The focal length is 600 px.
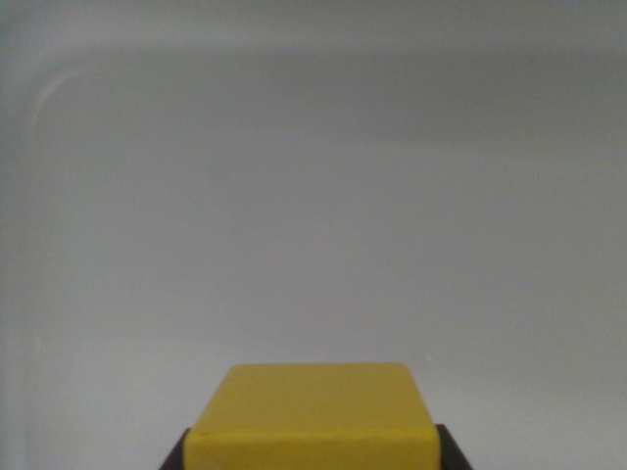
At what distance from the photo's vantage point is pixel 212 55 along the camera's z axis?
336 mm

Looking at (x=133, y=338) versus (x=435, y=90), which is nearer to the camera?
(x=435, y=90)

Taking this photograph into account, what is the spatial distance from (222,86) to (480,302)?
19.1 centimetres

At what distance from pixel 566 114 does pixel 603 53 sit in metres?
0.04

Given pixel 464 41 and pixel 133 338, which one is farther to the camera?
pixel 133 338

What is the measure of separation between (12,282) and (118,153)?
102 mm

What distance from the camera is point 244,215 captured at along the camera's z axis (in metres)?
0.35

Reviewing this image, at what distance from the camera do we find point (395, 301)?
34.7 cm

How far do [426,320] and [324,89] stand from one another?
0.14 metres

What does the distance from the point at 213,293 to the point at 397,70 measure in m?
0.17

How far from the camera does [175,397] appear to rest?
0.36 m

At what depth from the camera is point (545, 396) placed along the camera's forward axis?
1.141 feet

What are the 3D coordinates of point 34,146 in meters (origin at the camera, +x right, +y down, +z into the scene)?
(-0.164, -0.055, 0.349)

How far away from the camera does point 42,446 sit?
0.37 m

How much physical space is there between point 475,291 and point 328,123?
12.7 cm

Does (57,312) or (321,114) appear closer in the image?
(321,114)

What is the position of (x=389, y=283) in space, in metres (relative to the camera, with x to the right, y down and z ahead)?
(0.042, 0.024, 0.346)

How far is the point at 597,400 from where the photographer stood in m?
0.35

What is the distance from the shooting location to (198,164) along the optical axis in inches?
13.57

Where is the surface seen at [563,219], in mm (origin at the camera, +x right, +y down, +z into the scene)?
(137, -12, 335)

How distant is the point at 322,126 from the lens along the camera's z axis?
33.8 centimetres
